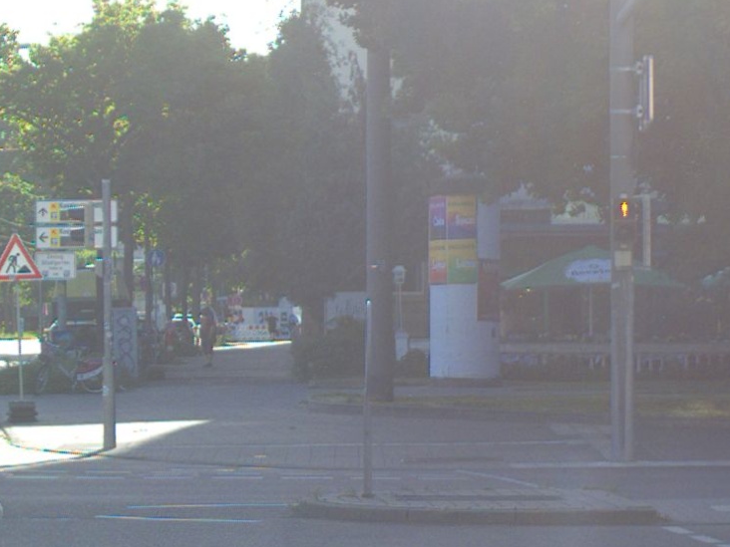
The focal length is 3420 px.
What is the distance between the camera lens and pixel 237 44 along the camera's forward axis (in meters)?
75.9

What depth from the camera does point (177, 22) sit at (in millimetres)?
75985

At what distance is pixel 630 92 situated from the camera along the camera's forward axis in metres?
45.3

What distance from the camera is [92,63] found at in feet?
251

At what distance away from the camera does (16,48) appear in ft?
255

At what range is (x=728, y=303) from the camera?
254 feet

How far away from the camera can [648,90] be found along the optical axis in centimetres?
4074

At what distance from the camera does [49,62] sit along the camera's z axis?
76542mm

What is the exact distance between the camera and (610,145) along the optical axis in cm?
4565
